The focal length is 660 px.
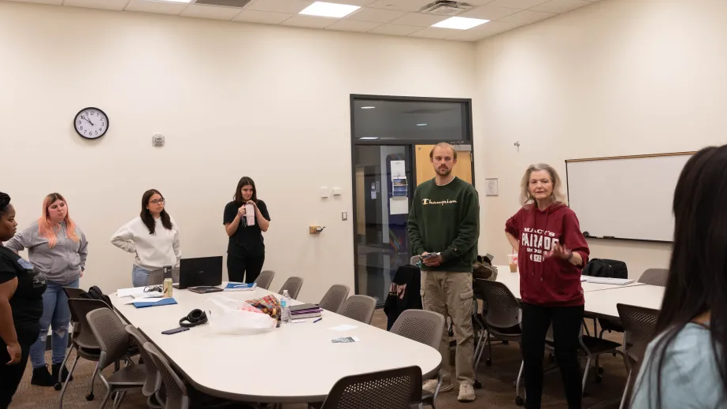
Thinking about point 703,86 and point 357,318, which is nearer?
point 357,318

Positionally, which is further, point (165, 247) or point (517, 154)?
point (517, 154)

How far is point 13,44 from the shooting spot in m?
6.76

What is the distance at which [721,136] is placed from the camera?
19.5 ft

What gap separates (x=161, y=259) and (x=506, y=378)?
130 inches

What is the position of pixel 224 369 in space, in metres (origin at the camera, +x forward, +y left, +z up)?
(3.00, 0.61, -0.73)

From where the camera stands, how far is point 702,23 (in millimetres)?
6038

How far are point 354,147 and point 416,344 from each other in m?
5.23

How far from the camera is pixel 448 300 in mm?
4797

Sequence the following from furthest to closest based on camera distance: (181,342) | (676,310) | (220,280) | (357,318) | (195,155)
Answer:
(195,155) > (220,280) > (357,318) > (181,342) > (676,310)

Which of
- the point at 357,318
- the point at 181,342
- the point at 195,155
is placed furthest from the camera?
the point at 195,155

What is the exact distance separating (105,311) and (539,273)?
2564mm

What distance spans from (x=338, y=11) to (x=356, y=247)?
2.90 meters

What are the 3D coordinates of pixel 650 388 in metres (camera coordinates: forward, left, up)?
(0.93, -0.41, -0.26)

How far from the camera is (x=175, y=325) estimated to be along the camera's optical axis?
4110mm

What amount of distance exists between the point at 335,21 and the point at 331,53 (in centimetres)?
53

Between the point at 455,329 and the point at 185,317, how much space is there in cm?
183

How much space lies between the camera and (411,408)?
2.72 meters

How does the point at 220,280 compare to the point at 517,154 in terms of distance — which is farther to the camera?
the point at 517,154

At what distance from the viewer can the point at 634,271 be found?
270 inches

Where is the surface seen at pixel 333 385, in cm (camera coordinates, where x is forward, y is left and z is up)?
(255, 11, -69)

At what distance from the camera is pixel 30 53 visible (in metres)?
6.83

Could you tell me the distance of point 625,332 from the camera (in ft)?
13.1
